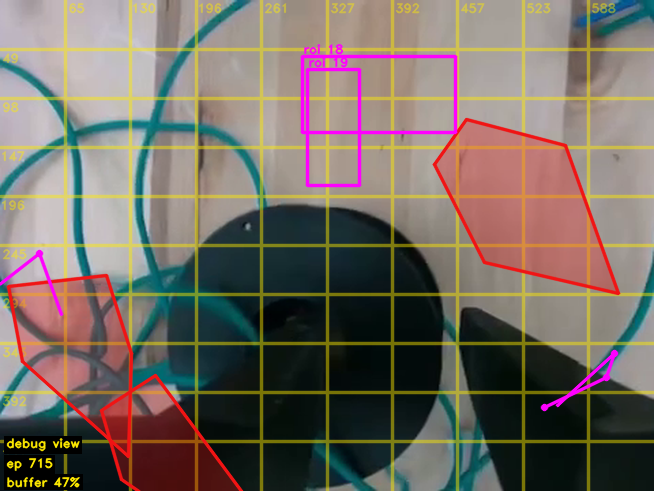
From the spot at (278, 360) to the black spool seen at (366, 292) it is 3.0cm.
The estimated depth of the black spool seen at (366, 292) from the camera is 9.7cm.
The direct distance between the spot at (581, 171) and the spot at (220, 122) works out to 11.3cm.
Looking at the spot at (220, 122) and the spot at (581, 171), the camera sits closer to the spot at (581, 171).
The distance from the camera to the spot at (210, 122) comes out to 14.8cm.
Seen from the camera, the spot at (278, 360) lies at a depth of 7.5cm.
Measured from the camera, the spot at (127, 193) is 15.6cm away.
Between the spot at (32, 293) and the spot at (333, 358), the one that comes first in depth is the spot at (333, 358).
